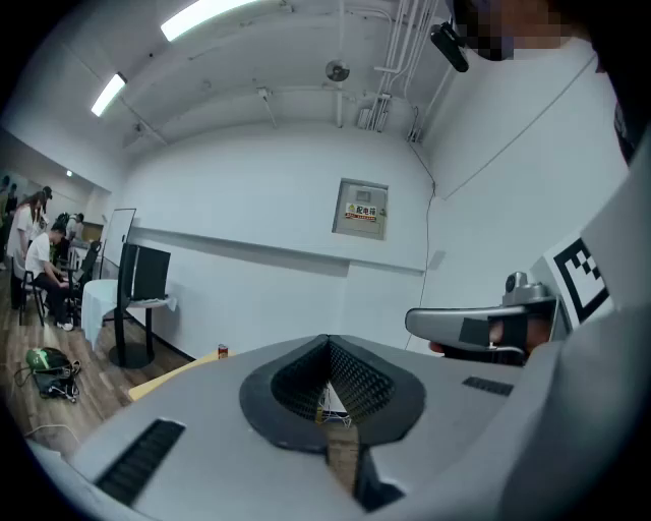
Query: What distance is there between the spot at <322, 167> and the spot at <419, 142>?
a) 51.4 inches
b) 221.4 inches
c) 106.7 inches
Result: a
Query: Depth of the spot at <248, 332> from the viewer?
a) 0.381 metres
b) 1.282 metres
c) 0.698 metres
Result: b
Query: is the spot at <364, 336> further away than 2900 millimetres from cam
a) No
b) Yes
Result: a
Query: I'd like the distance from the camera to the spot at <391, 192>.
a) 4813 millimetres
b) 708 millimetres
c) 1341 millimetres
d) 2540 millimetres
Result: c
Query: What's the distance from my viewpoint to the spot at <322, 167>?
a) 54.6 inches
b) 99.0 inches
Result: a
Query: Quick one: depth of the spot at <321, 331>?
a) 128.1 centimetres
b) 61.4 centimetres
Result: a
